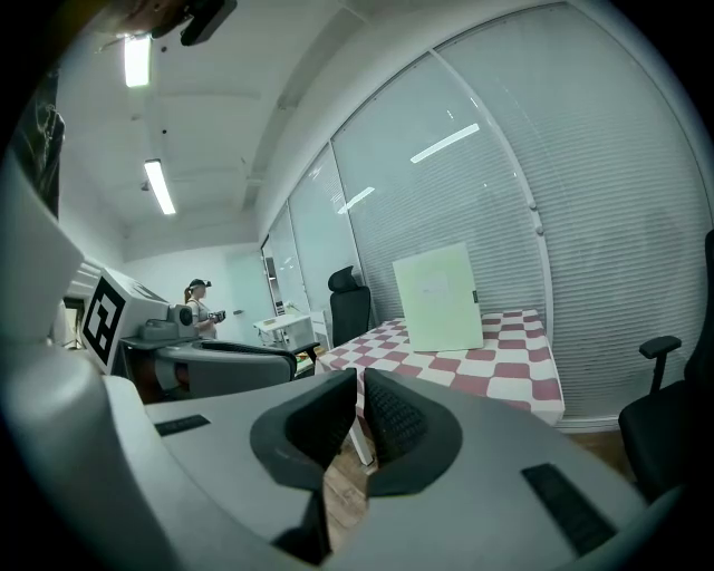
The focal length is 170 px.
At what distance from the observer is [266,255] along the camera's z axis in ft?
11.866

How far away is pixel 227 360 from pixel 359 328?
44.12 inches

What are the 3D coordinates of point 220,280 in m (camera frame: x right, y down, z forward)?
(-2.989, -0.089, 3.057)

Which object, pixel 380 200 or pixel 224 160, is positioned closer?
pixel 380 200

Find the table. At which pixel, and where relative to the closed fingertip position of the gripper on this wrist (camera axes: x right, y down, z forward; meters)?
(507,366), offset (0.379, 0.152, 0.209)

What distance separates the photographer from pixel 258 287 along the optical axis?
3490 mm

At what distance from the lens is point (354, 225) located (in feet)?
4.246

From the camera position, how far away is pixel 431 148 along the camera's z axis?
0.750 meters

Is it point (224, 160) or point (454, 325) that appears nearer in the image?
point (454, 325)

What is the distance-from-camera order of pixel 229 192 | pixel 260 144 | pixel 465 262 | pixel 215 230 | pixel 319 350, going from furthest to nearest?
1. pixel 215 230
2. pixel 229 192
3. pixel 260 144
4. pixel 319 350
5. pixel 465 262

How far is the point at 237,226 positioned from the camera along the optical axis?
11.194 feet

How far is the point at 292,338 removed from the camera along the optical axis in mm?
2042

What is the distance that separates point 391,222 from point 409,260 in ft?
2.012

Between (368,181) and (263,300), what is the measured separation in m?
3.443

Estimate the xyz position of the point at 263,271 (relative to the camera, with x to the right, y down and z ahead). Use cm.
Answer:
(-220.0, -30.3, 362.0)

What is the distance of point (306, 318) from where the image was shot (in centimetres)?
194.5

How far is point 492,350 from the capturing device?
1.328ft

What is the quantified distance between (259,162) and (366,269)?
10.344 feet
